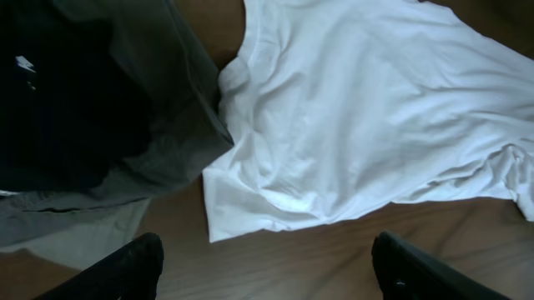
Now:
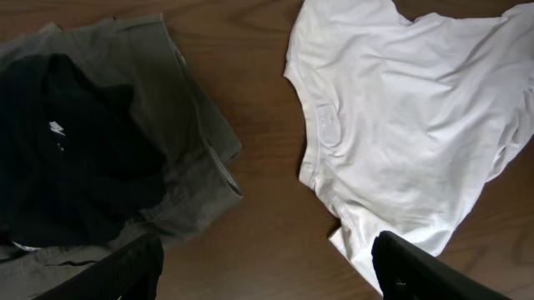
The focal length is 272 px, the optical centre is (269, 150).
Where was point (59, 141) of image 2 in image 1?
[30, 78]
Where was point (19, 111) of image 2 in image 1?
out of view
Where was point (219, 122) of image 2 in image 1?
[210, 70]
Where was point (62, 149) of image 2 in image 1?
[34, 88]
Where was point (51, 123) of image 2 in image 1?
[18, 58]
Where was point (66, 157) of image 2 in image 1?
[39, 97]
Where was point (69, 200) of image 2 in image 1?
[45, 143]
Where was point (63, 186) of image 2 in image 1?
[38, 128]
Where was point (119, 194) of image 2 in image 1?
[101, 139]
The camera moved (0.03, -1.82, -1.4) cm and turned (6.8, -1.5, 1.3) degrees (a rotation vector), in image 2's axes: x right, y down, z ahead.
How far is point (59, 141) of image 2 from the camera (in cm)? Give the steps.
Same point in image 1: (30, 78)
Lens distortion: small
Without the rotation = (30, 78) rotated by (-6.8, 1.5, -1.3) degrees = (46, 118)
Parallax in y = 118 - 141 = -23 px
Pixels from centre = 118 - 150 = -32 px
Depth = (focal length * move down - pixels from centre * move ahead) / parallax = (272 * (-1.82) - (-32) * (-1.4)) / (-23) = (-495.04 - 44.8) / (-23) = -539.84 / (-23) = 23.5 cm
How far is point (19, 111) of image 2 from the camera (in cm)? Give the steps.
Same point in image 1: out of view, so can't triangulate
Estimated depth ≈ 22.0 cm
